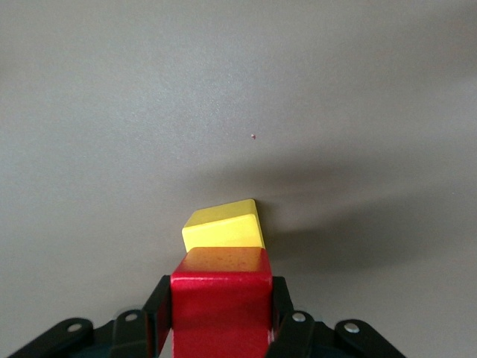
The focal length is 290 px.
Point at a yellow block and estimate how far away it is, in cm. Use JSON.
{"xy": [227, 225], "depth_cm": 18.4}
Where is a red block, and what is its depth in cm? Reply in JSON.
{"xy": [220, 285], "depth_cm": 13.8}
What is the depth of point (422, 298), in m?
0.243
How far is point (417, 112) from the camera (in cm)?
21.8
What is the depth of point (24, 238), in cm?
24.2
